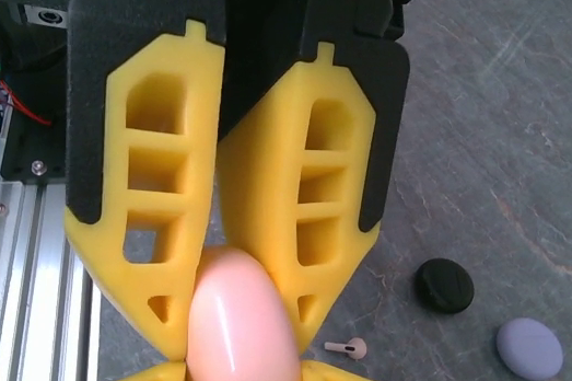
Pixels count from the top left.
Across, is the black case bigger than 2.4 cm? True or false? true
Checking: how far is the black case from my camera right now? 35.7 cm
